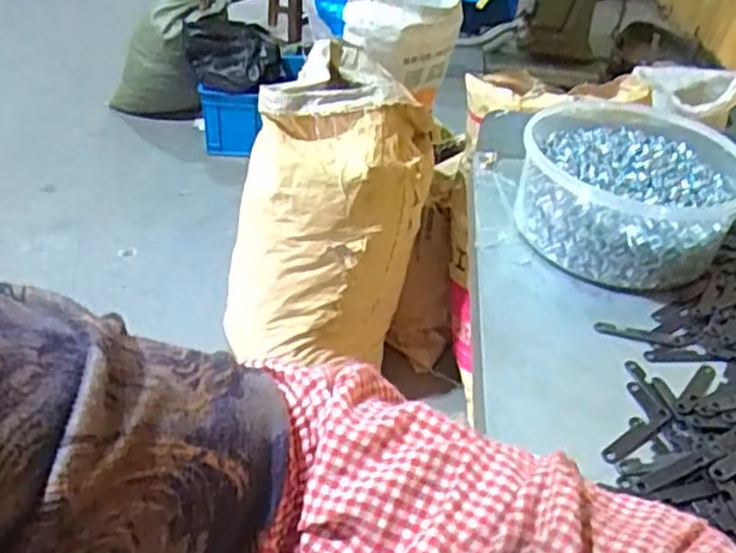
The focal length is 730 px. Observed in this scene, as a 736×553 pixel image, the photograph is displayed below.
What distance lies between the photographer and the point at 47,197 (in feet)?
7.228

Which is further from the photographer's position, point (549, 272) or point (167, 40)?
point (167, 40)

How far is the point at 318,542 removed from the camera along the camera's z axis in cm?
25.4

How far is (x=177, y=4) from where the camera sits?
7.627ft

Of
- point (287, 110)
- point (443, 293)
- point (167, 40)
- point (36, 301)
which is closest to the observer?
point (36, 301)

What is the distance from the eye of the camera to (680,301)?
473 millimetres

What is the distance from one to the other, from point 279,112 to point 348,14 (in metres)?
0.418

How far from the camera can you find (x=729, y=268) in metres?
0.501

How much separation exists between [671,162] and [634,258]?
0.338 feet

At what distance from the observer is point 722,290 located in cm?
48.0

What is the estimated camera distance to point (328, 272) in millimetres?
1271

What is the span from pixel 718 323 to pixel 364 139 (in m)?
0.847

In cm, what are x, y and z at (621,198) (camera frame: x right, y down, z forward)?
(16.6, -5.1, 47.7)

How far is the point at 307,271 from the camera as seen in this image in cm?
127.9

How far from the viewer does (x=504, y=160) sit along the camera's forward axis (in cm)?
60.6

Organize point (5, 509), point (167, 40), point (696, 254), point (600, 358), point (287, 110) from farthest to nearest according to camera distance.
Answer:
1. point (167, 40)
2. point (287, 110)
3. point (696, 254)
4. point (600, 358)
5. point (5, 509)

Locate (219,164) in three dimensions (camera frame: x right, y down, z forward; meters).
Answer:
(-0.446, -0.335, 2.191)

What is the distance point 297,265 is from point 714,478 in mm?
973

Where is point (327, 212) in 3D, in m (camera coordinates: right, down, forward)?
(-0.070, -0.109, 1.249)

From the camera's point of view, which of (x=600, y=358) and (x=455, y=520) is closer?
(x=455, y=520)

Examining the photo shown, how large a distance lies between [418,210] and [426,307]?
15.34 inches

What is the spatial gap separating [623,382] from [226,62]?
6.575 ft

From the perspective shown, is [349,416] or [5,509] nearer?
[5,509]
